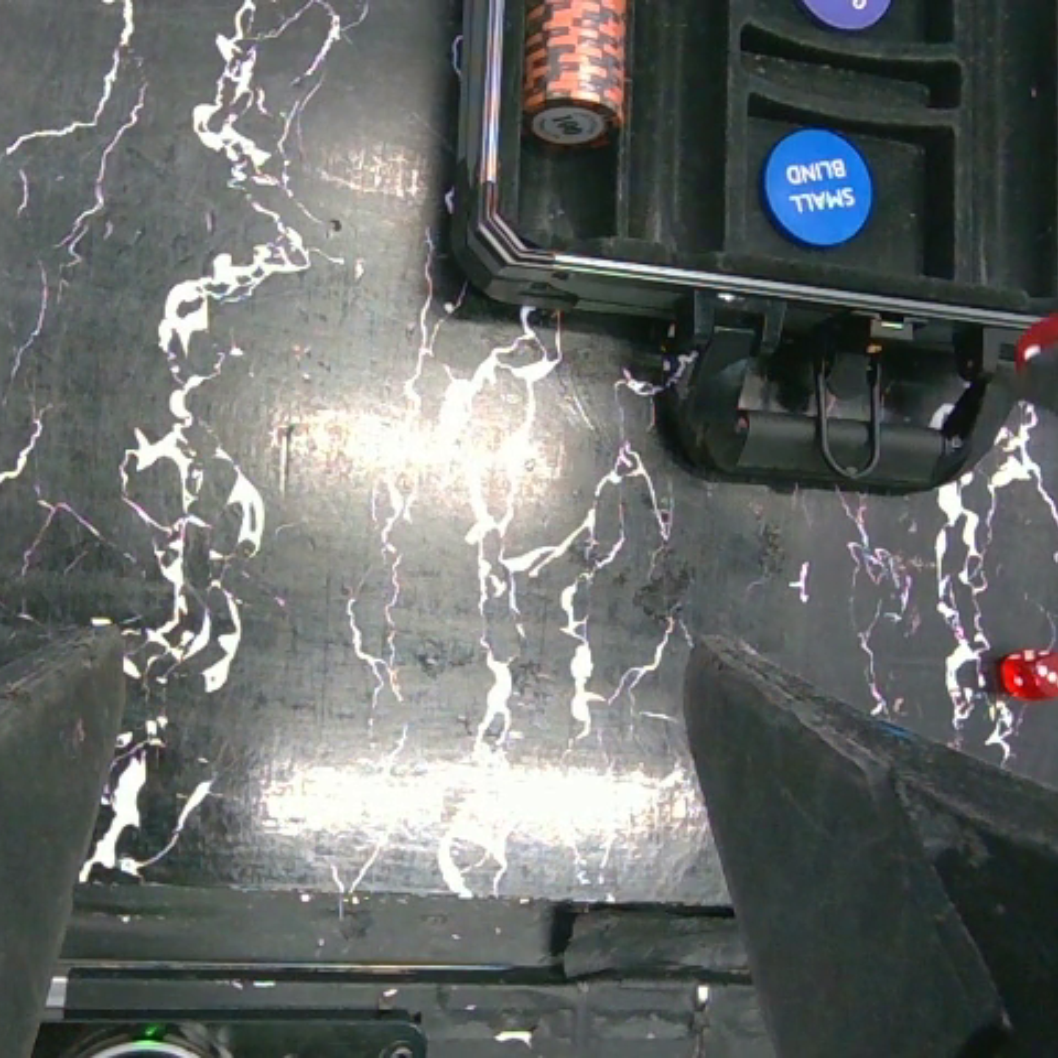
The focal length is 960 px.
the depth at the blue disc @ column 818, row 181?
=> roughly 387 millimetres
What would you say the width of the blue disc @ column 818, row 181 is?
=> roughly 49 millimetres
